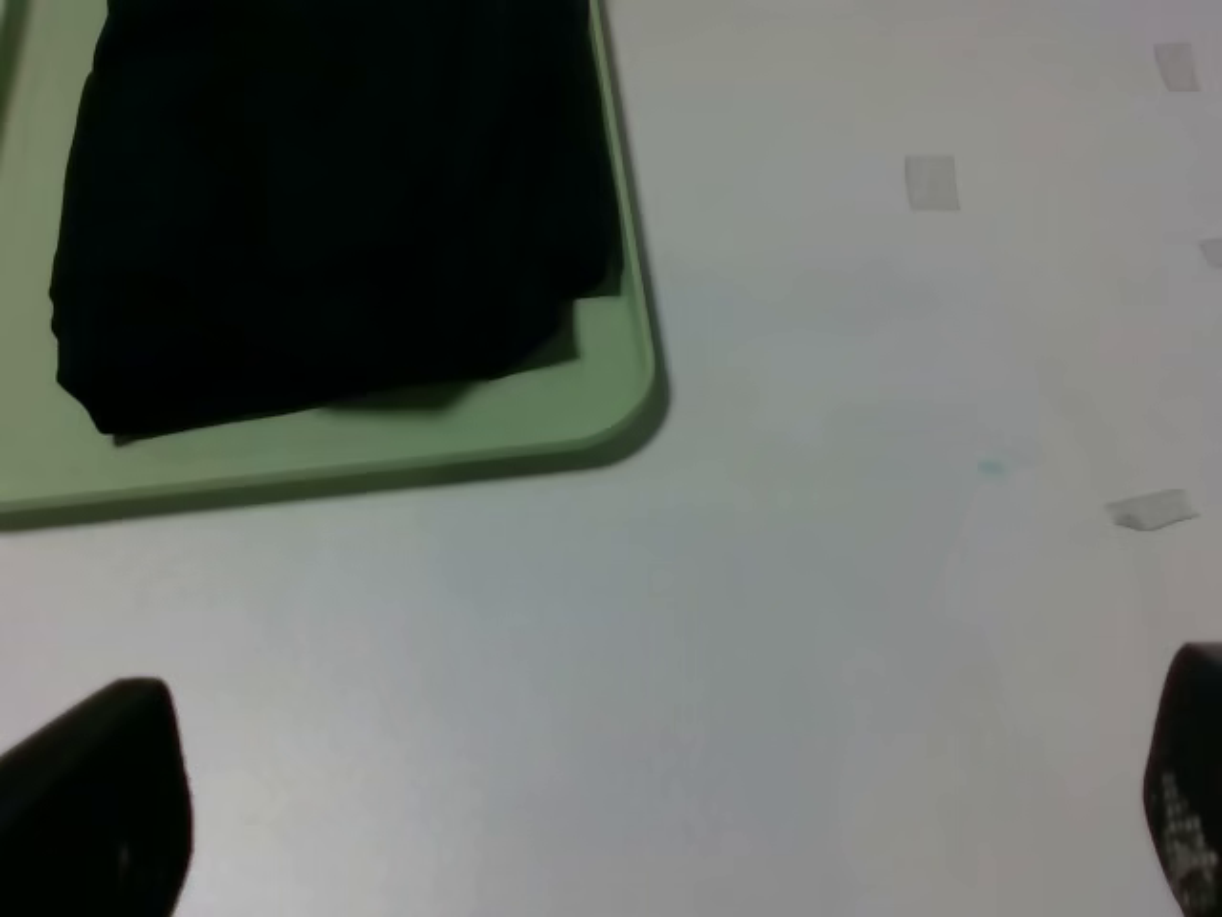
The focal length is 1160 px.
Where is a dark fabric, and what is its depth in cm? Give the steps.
Pixel: (329, 201)
Edges: (63, 217), (613, 217)
Apparent span = 613 - 63 = 550 px
True span: about 20.0 cm
Distance from the camera = focal length * true span / apparent span = 1160 * 20.0 / 550 = 42.2 cm
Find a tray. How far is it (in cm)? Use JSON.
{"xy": [583, 411], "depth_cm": 42.0}
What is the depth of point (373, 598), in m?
0.387
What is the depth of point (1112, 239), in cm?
45.8
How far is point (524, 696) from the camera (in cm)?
36.8
